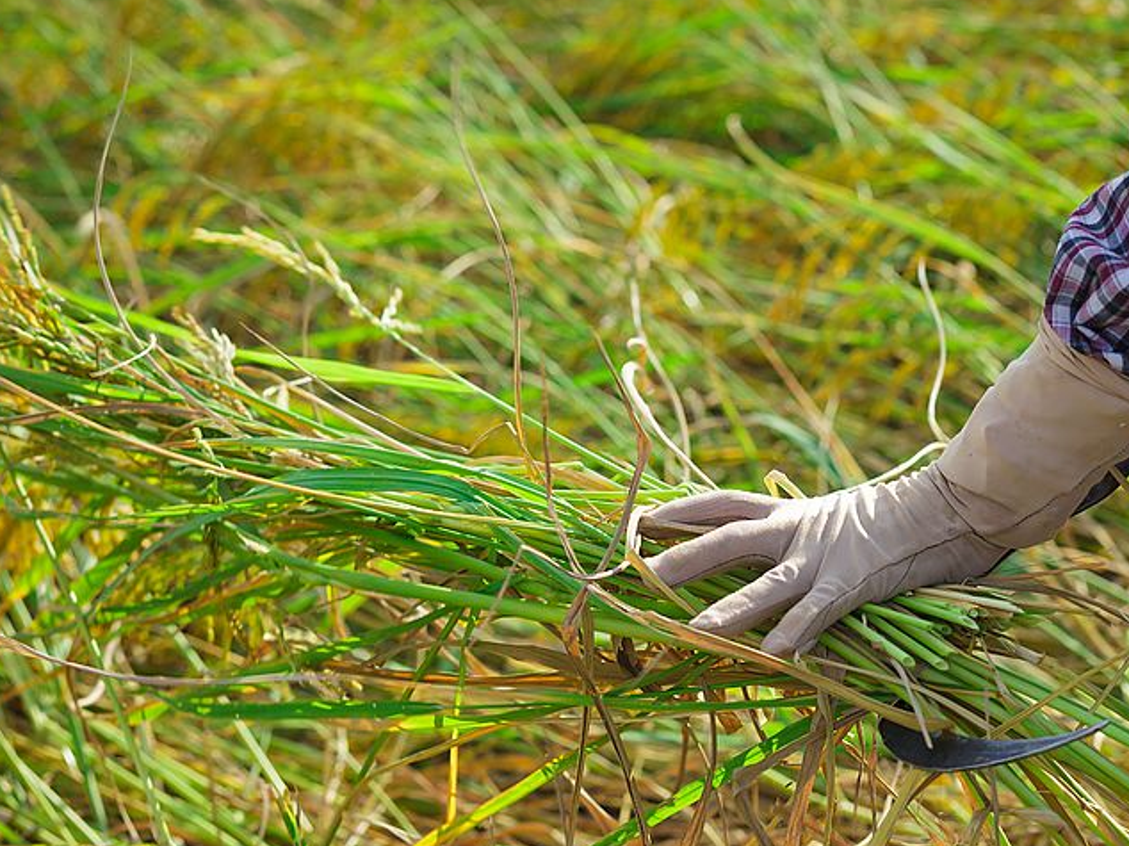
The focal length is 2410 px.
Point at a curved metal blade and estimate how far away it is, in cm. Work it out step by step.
Position in the image: (971, 748)
Edge pixels: (889, 748), (1110, 723)
Size in pixels = sqrt((1110 - 889)^2 + (748 - 723)^2) = 222 px
True size: about 11.4 cm
Distance = focal length * true size / size in pixels = 2410 * 11.4 / 222 = 123.8 cm
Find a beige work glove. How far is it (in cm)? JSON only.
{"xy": [917, 510], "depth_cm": 129.8}
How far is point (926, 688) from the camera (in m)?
1.265
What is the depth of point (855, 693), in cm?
126.0
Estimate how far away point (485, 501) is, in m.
1.329
